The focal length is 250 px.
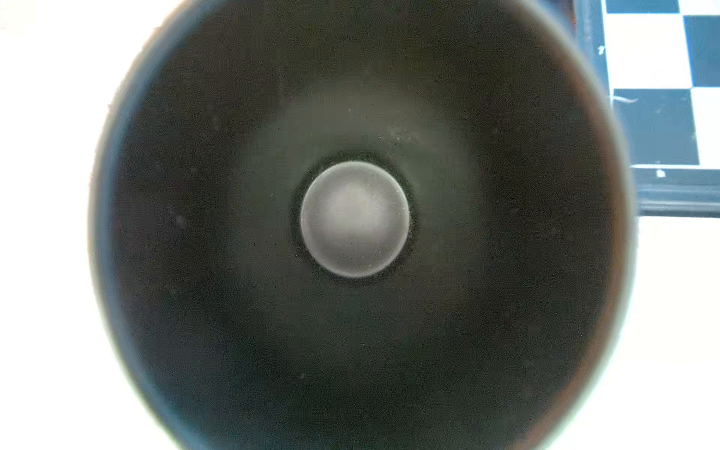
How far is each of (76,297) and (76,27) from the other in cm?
17.0

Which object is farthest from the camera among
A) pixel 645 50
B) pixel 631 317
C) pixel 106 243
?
pixel 631 317

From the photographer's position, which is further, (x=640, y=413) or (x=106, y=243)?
(x=640, y=413)

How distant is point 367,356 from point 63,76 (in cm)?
25.2

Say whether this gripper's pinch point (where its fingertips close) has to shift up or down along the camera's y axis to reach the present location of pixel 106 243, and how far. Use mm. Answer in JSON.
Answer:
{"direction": "up", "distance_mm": 45}

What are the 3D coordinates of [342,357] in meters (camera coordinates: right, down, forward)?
(-0.003, 0.049, 0.094)

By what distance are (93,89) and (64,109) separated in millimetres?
22

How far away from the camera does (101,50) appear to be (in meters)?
0.17

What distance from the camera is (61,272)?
152mm

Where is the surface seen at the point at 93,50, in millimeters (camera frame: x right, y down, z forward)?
(-174, -106, 170)

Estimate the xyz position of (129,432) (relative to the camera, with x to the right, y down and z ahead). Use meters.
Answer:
(-0.125, 0.114, 0.142)

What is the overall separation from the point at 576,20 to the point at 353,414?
185mm

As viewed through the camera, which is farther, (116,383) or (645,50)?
(116,383)

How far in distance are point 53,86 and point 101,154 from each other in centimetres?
19.7

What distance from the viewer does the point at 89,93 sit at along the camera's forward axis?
16.6 centimetres

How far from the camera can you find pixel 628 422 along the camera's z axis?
0.444ft

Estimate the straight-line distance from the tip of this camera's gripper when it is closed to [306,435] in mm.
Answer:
36

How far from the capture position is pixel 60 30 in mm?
173

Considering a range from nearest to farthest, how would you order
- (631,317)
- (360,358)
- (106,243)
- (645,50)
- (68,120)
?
(106,243) < (360,358) < (645,50) < (631,317) < (68,120)

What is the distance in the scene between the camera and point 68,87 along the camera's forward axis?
168mm

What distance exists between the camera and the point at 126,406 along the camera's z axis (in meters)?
0.14

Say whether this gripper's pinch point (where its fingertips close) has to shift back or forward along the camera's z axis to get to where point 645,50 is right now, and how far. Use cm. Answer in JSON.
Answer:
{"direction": "forward", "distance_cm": 2.5}

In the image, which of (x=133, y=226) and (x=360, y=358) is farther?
(x=360, y=358)

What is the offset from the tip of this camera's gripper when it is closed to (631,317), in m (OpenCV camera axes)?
(0.158, 0.002, 0.047)

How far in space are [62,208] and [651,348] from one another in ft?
1.15

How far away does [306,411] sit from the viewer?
0.07 m

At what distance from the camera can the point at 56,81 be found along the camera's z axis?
0.17m
